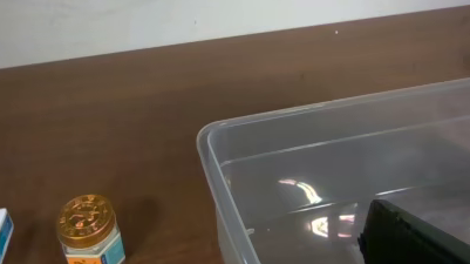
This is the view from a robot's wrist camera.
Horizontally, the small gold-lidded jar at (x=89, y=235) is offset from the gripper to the left.
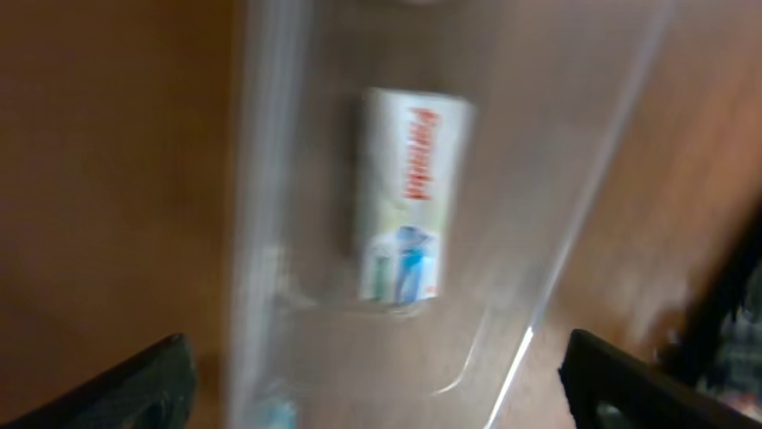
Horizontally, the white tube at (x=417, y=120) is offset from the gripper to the right.
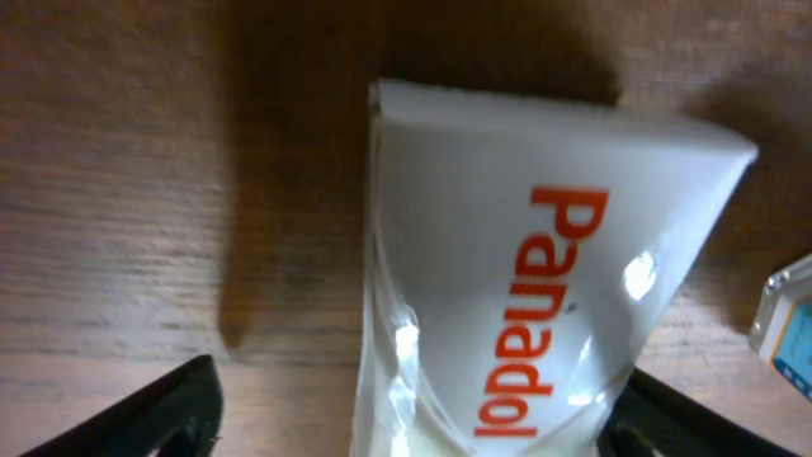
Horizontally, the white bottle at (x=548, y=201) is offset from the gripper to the right.
